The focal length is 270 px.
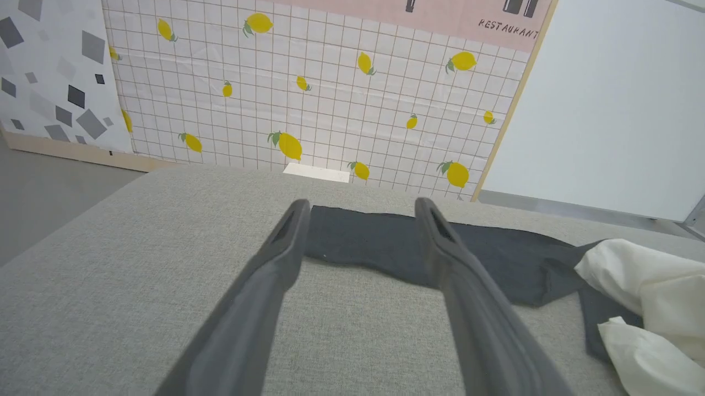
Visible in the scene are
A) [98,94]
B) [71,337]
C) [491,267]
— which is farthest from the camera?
[98,94]

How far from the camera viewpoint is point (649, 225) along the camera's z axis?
3.831 feet

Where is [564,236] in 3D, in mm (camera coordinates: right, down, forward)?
(301, 71, 371)

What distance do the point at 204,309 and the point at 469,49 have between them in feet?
2.819

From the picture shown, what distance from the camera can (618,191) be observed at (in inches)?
44.25

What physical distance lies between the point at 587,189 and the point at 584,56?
564 mm

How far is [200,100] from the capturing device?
0.845 metres

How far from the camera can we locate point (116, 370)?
157 mm

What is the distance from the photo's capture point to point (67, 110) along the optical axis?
875mm

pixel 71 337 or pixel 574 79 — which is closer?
pixel 71 337

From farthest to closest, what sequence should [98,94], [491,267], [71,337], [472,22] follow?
[98,94] > [472,22] > [491,267] > [71,337]

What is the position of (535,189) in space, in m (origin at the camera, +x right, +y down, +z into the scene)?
(0.786, 0.012, 1.134)

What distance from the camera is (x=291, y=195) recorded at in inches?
14.18

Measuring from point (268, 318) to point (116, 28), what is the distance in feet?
3.522

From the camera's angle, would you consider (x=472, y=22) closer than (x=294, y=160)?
Yes

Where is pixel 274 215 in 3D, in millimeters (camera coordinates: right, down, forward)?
(-90, 33, 314)

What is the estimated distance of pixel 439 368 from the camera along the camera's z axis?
0.185 m

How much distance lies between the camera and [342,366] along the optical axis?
17.9 centimetres

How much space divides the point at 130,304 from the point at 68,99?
1095 mm

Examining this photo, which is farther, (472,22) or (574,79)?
(574,79)

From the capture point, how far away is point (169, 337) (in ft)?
0.586

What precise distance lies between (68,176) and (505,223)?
51.99 inches

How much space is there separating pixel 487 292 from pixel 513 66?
0.908 meters
